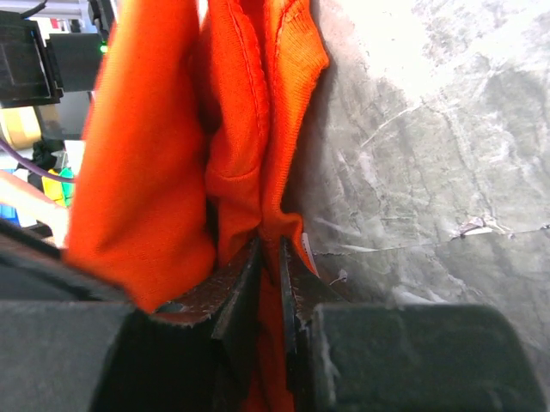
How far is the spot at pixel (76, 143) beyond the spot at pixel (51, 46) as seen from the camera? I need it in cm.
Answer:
Approximately 185.5 centimetres.
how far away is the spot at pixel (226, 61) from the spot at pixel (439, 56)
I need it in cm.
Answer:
Approximately 6.4 centimetres.
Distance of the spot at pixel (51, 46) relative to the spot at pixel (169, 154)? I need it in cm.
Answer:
Approximately 35.7 centimetres.
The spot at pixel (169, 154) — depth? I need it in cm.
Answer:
Approximately 10.4 centimetres.
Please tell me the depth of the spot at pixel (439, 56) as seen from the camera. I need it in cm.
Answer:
Approximately 7.3 centimetres.
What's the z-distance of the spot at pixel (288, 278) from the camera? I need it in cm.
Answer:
Approximately 9.8 centimetres.
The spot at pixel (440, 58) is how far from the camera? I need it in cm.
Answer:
Approximately 7.3 centimetres.
